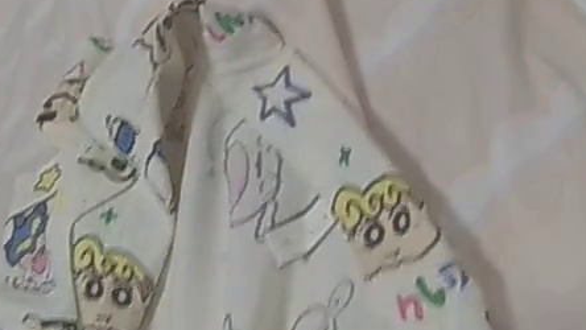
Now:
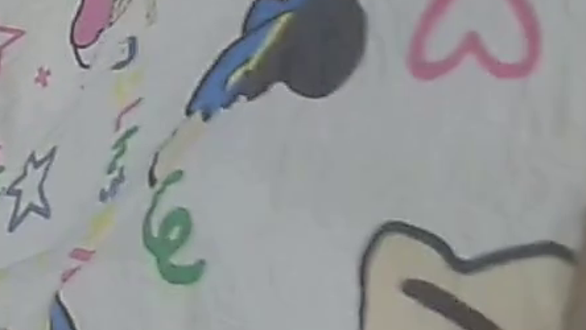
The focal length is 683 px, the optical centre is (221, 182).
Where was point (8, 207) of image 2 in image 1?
out of view
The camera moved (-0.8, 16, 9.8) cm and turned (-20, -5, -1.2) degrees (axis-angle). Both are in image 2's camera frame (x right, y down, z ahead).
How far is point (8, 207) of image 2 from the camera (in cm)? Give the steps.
In image 1: out of view, so can't triangulate
Depth ≈ 19.4 cm
